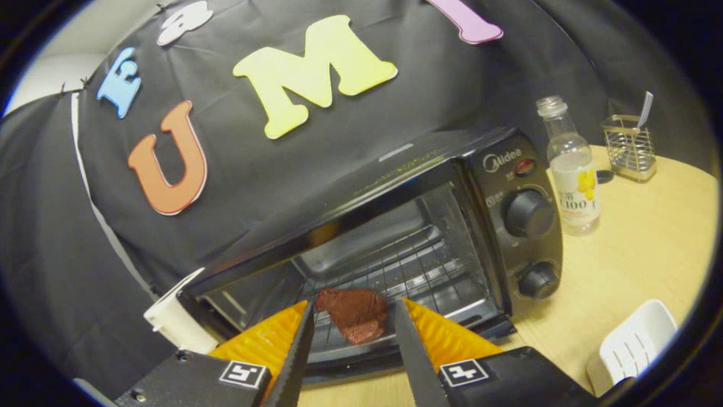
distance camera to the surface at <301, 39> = 483 millimeters
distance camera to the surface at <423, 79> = 491 millimeters
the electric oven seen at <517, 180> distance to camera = 148 millimeters
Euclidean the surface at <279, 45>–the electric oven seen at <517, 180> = 648 millimeters
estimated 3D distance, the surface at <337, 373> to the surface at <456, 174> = 259 millimeters
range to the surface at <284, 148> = 539 millimeters
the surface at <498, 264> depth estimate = 170 millimeters
